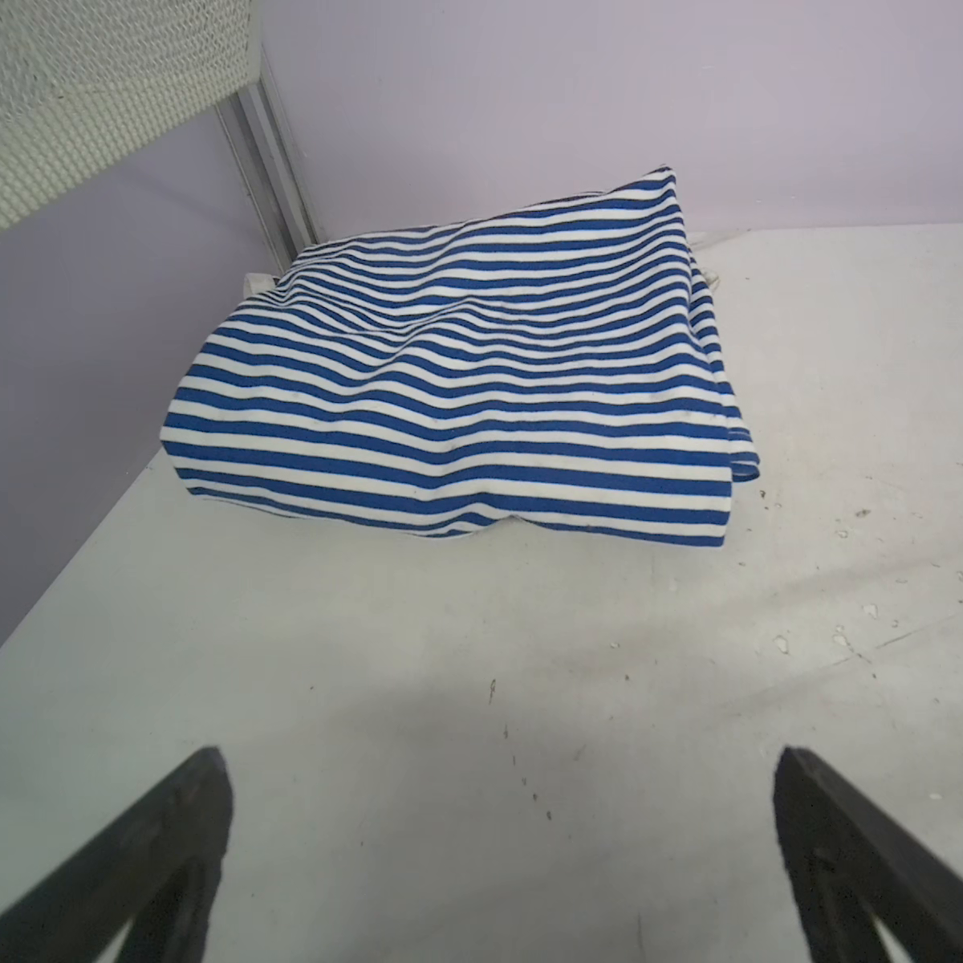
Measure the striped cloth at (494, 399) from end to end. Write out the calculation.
Physical size ≈ 21.1 cm
Endpoints: (178, 470), (720, 350)
Apparent size = sqrt((720 - 178)^2 + (470 - 350)^2) = 555 px
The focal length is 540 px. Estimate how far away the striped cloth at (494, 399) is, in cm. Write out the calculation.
Depth = focal length * physical size / apparent size = 540 * 21.1 / 555 = 20.5 cm
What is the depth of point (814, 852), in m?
0.08
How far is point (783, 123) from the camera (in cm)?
34.3
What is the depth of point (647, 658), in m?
0.18
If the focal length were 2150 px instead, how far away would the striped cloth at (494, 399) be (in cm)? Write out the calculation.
Depth = focal length * physical size / apparent size = 2150 * 21.1 / 555 = 81.7 cm
